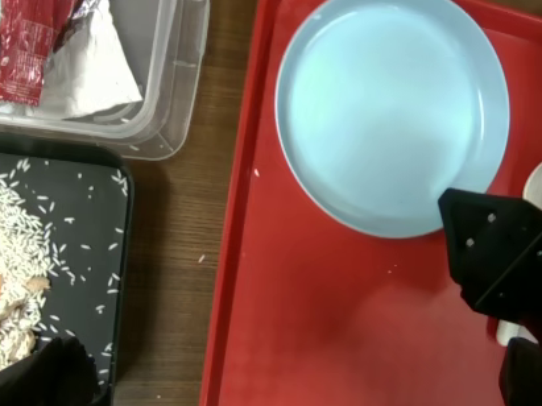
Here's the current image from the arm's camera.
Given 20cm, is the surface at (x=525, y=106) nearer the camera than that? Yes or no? no
